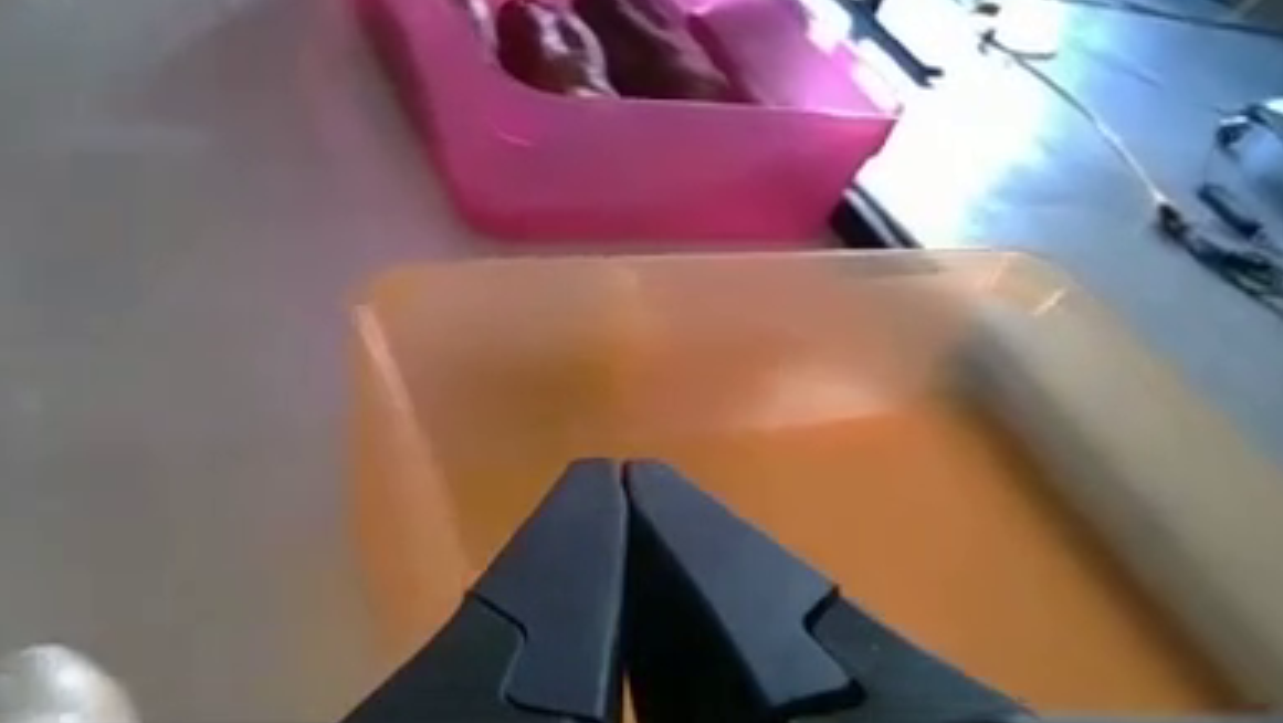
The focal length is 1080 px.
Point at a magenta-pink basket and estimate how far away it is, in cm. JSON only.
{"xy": [561, 167], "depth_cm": 37.5}
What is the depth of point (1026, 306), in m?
0.378
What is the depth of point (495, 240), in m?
0.400
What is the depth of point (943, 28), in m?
3.413
